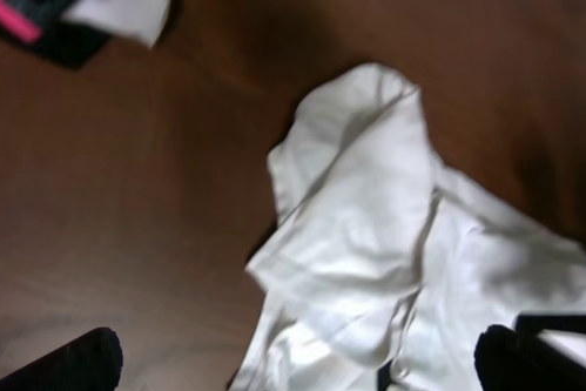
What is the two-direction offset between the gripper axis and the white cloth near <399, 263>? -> Right by 8.3 cm and down by 10.6 cm.
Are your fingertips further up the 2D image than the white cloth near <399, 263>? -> No.
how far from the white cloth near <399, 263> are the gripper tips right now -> 23.8 cm.
